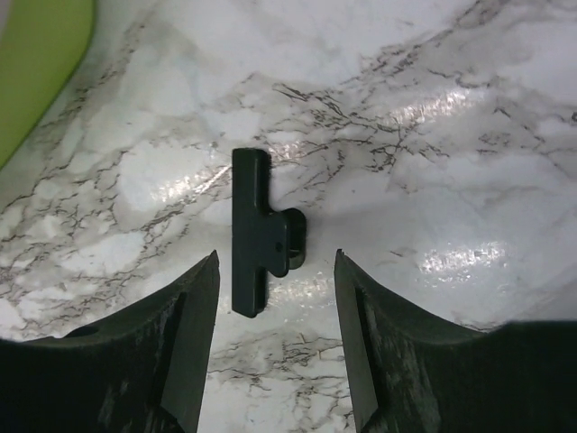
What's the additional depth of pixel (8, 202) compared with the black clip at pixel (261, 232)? Something like 5.8 cm.
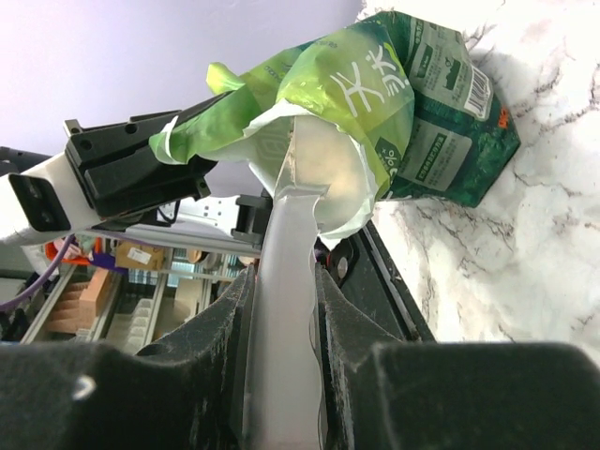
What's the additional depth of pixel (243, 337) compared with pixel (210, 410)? Something like 3.3 cm.
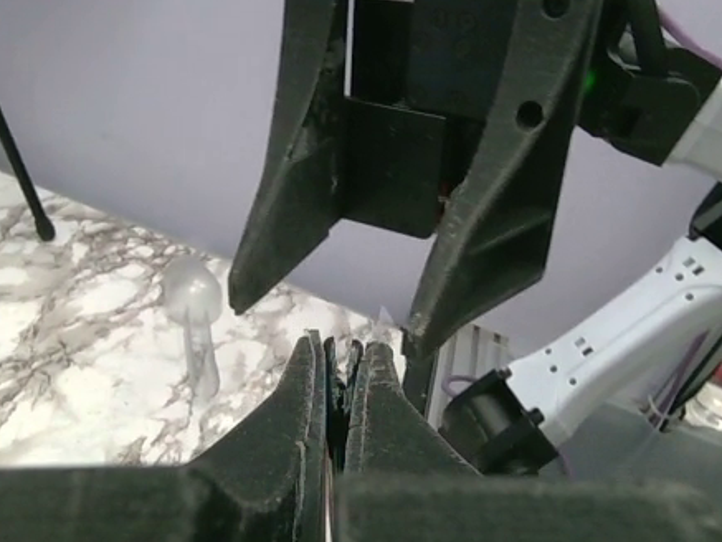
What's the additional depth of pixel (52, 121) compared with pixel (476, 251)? Something like 62.6 cm.
